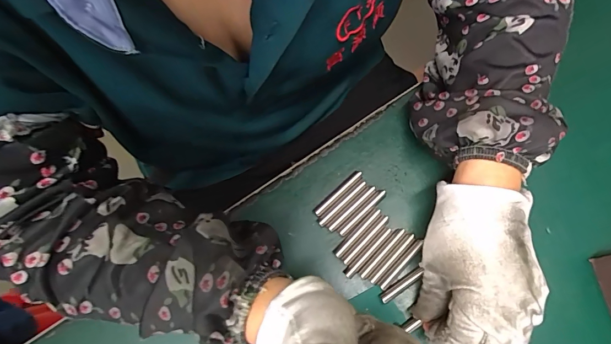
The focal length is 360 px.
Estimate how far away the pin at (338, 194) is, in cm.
28.0
